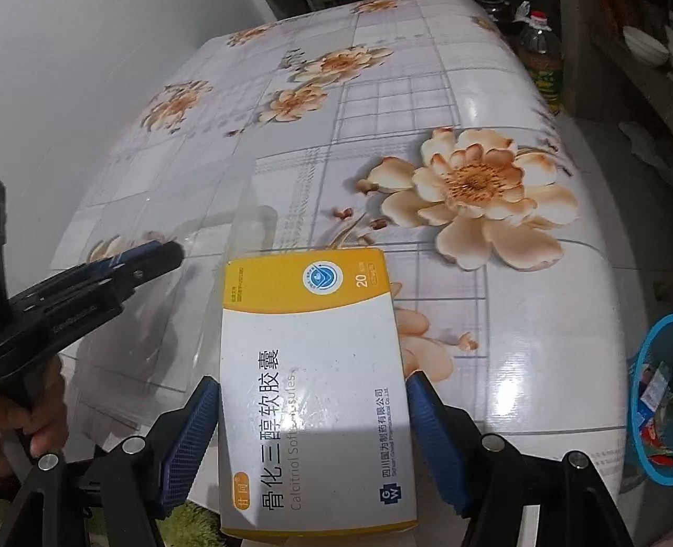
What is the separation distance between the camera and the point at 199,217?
245 mm

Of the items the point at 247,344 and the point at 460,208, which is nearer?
the point at 247,344

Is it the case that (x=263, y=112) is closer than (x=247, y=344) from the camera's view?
No

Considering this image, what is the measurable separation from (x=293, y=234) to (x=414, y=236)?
0.075m

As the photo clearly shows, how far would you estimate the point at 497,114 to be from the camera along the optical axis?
0.657ft

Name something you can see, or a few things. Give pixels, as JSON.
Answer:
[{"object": "oil bottle", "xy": [543, 53]}]

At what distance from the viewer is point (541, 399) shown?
11.2cm

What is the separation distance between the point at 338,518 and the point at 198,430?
0.053 metres

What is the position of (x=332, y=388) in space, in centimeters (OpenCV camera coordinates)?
(-0.1, 4.1, 10.9)

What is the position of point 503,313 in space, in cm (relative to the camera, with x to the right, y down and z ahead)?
(7.9, 1.7, 13.7)

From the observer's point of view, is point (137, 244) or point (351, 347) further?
point (137, 244)

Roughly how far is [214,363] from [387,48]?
36.3 cm

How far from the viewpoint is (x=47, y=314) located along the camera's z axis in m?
0.097

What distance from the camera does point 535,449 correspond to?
10.2cm

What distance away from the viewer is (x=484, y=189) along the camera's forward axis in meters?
0.171

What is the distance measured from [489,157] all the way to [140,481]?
230 millimetres

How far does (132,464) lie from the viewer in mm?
58

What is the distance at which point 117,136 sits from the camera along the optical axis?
1.427 ft
